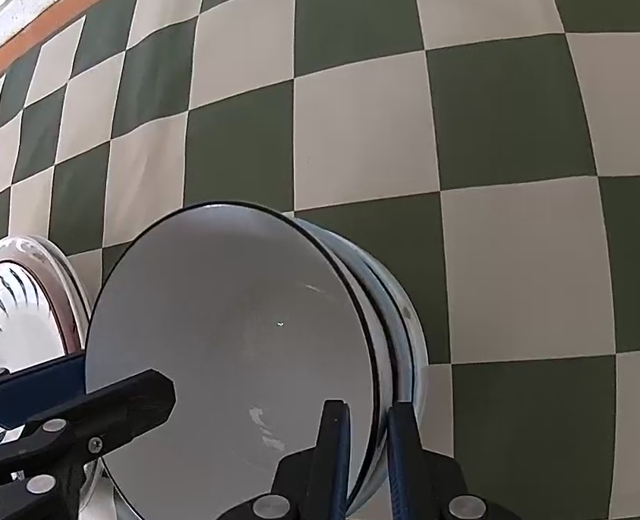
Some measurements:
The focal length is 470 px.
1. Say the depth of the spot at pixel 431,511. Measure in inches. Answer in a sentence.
The camera is separated from the spot at pixel 431,511 by 2.8 in.
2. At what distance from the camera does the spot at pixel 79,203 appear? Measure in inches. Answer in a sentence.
The distance from the camera to the spot at pixel 79,203 is 12.1 in.
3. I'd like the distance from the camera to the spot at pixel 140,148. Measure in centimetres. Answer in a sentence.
In this image, the depth of the spot at pixel 140,148 is roughly 28.6 cm.
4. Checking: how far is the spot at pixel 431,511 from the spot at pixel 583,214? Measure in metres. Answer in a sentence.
The spot at pixel 431,511 and the spot at pixel 583,214 are 0.154 m apart.
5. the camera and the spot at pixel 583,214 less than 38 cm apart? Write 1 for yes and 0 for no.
1
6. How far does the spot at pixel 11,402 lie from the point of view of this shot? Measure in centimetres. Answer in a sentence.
Along the camera's viewing axis, the spot at pixel 11,402 is 13.6 cm out.
